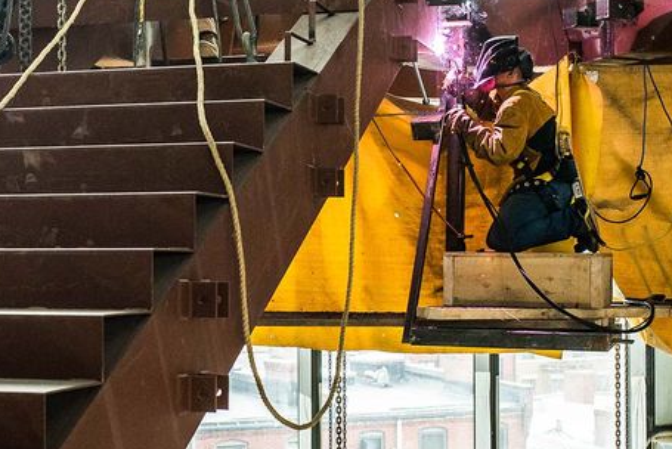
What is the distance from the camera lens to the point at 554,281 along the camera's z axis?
5.29 metres

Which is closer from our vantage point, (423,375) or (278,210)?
(278,210)

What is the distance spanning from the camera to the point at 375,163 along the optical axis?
7.12 meters

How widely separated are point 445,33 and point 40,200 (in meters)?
2.92

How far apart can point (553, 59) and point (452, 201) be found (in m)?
1.48

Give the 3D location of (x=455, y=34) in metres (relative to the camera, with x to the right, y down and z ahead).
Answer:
(0.59, -0.94, 5.88)

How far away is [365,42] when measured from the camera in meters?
5.08

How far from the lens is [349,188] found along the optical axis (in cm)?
702

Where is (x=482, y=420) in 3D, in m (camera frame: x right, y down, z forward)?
(1.21, 1.62, 9.74)

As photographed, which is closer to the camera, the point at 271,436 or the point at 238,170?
the point at 238,170

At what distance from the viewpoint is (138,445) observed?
3032 millimetres

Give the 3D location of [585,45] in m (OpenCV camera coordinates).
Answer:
(1.37, -0.98, 6.53)

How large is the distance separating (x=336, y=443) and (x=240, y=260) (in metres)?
2.14

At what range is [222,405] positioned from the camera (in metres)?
3.43

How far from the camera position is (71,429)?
2.75 metres

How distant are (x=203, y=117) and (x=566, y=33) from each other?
3.60 meters

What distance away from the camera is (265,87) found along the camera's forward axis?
425 cm

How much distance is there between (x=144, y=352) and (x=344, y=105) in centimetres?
174

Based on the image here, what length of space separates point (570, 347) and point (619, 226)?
1.80 m

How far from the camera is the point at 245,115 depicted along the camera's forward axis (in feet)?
12.9

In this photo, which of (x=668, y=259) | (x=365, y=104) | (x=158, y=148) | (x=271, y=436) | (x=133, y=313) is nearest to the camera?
(x=133, y=313)

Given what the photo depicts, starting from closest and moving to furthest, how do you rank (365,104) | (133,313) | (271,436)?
1. (133,313)
2. (365,104)
3. (271,436)

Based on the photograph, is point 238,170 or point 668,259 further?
point 668,259
